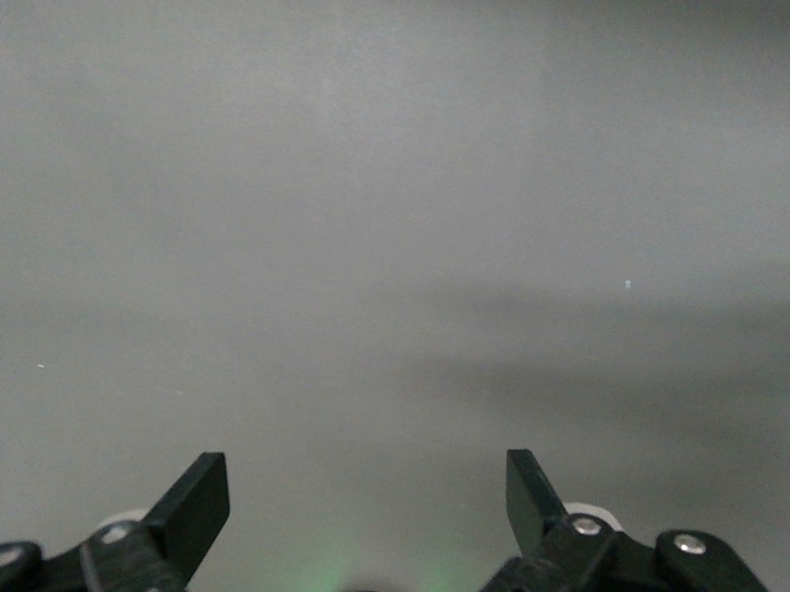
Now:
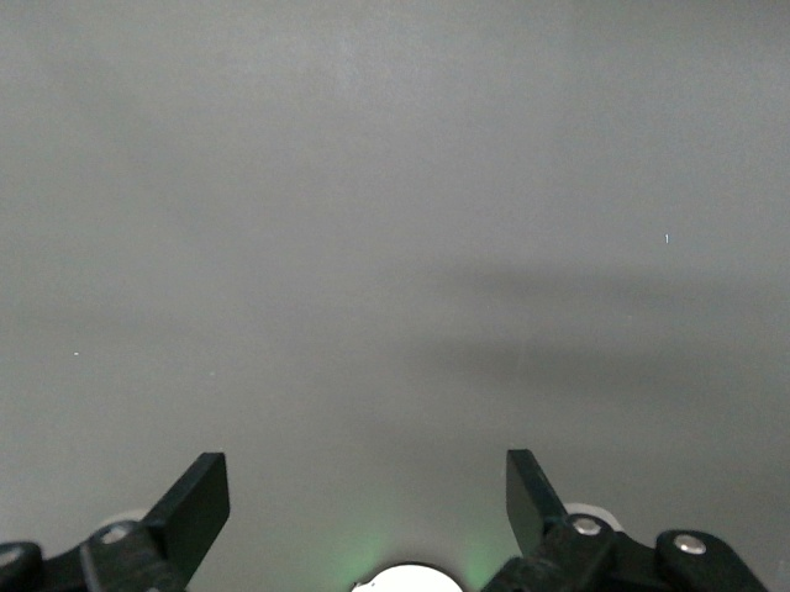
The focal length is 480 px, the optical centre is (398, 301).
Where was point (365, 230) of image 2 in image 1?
[339, 259]
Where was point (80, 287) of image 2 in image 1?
[53, 300]
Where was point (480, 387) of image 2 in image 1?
[445, 418]
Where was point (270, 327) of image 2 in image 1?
[242, 349]
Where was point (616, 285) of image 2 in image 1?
[579, 326]
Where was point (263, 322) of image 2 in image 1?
[235, 344]
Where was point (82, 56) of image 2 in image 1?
[69, 76]
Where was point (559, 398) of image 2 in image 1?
[522, 433]
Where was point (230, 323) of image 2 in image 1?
[201, 343]
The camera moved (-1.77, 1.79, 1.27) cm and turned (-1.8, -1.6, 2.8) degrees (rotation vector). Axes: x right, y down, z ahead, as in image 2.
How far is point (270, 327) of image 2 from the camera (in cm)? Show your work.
Match in image 1: (242, 349)
Lens distortion: small
Corrected for the turn = (242, 349) rotated by (1.8, 1.6, -2.8) degrees = (259, 341)
Parallax in y = 341 - 327 = 14 px
Pixels from centre = 341 - 301 = 40 px
Depth = (focal length · move down - pixels from centre · move ahead) / parallax = (480 · 1.79 - 40 · 1.27) / 14 = (859.2 - 50.8) / 14 = 808.4 / 14 = 57.7 cm
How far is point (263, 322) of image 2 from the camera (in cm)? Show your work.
Match in image 1: (235, 344)
Lens distortion: small
Corrected for the turn = (235, 344) rotated by (1.8, 1.6, -2.8) degrees = (252, 336)
Parallax in y = 336 - 322 = 14 px
Pixels from centre = 336 - 301 = 35 px
Depth = (focal length · move down - pixels from centre · move ahead) / parallax = (480 · 1.79 - 35 · 1.27) / 14 = (859.2 - 44.45) / 14 = 814.75 / 14 = 58.2 cm
